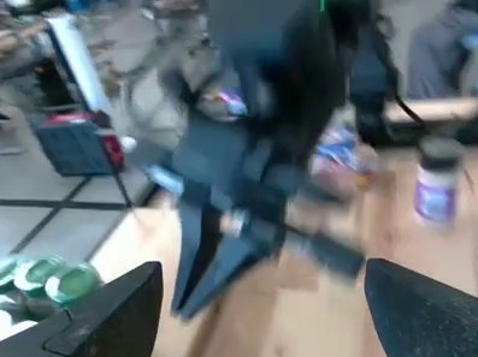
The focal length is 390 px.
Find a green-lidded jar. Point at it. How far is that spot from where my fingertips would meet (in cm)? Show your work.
Where the fingertips would meet: pixel (260, 277), depth ≈ 11.0 cm
Green-lidded jar: pixel (78, 280), depth ≈ 34.2 cm
Ahead = object depth - fingertip depth = 34.2 - 11.0 = 23.2 cm
Right of the fingertips ≈ -13.8 cm
Down from the fingertips ≈ 4.4 cm
Distance = √(ahead² + right² + down²) = √(23.2² + (-13.8)² + 4.4²) = 27.4 cm
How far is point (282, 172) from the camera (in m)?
0.21
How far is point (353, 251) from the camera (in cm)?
21.9
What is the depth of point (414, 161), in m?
0.63
